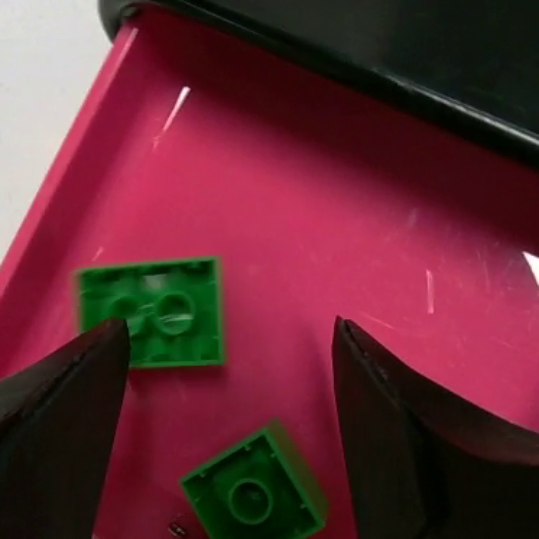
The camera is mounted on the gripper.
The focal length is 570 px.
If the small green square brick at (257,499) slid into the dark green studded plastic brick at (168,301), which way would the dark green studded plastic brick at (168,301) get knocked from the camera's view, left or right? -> Left
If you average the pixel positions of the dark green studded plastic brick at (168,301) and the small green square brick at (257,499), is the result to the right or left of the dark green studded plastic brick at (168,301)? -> Right
